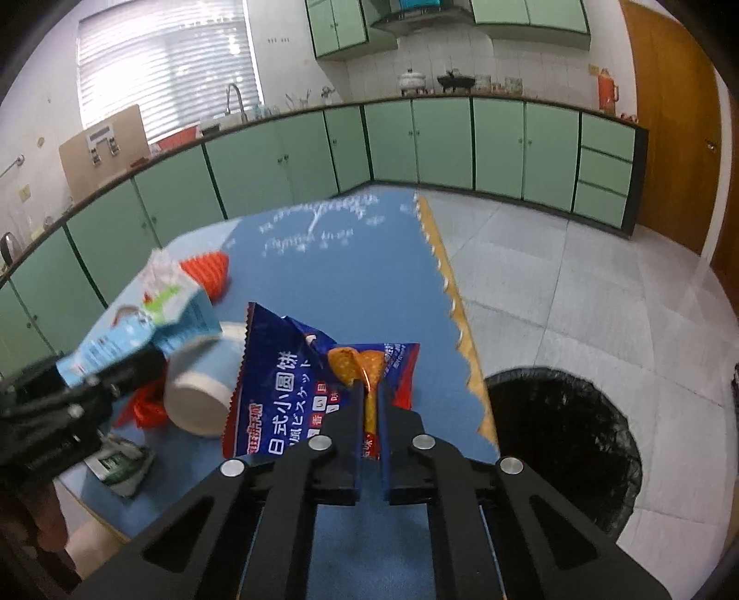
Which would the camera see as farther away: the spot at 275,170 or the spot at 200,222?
The spot at 275,170
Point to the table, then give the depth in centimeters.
370,277, 28.2 cm
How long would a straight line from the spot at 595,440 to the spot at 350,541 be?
43.3 cm
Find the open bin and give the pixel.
568,443
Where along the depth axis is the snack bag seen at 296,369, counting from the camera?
14.6 cm
